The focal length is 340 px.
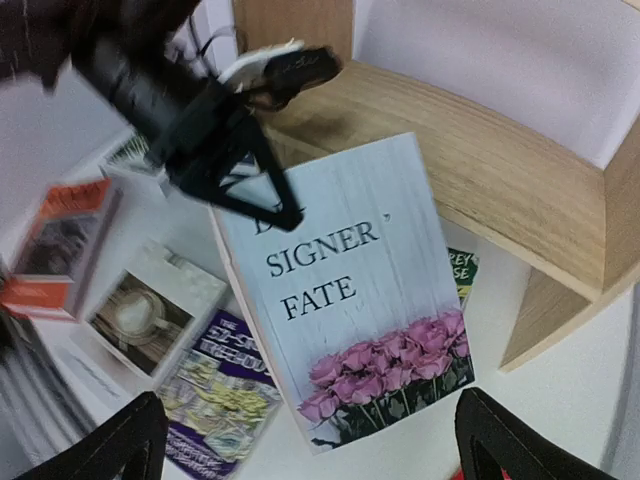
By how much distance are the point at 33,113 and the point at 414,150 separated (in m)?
0.702

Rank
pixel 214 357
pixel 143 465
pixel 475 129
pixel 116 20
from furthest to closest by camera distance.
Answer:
1. pixel 214 357
2. pixel 475 129
3. pixel 116 20
4. pixel 143 465

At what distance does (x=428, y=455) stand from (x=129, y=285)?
44.0 centimetres

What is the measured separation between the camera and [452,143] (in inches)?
12.66

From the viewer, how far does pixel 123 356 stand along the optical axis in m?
0.365

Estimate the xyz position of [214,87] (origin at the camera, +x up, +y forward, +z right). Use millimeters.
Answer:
(86, 175, -55)

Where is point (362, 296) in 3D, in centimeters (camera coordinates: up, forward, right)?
(-3.9, 24.0, 3.5)

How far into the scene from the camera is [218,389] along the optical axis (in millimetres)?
366

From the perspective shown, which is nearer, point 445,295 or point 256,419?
point 445,295

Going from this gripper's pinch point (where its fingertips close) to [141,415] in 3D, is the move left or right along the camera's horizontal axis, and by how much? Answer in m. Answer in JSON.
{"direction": "left", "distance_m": 0.047}

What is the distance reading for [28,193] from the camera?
56.0 cm

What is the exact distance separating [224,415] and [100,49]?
1.219ft

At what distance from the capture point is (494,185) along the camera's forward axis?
11.32 inches

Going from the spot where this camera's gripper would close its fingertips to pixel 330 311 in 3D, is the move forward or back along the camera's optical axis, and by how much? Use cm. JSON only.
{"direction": "forward", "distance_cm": 14.3}

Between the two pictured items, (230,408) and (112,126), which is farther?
(112,126)

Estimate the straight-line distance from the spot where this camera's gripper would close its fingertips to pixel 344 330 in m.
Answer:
0.147

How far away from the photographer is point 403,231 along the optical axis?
24.5 cm

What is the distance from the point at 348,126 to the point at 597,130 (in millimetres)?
435

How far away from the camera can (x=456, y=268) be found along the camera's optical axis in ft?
1.471

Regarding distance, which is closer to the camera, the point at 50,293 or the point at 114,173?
the point at 50,293

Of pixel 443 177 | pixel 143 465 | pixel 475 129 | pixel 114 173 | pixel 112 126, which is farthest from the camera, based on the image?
pixel 112 126

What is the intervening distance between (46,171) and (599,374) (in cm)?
109.1

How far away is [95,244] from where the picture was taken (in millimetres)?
489

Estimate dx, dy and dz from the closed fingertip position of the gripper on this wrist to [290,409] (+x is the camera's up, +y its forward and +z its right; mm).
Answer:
(-72, 139, -16)

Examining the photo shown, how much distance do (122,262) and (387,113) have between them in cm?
44.6

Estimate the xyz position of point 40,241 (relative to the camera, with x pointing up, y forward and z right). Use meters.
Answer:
(-0.001, 0.467, -0.472)

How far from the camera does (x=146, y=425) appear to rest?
0.080 metres
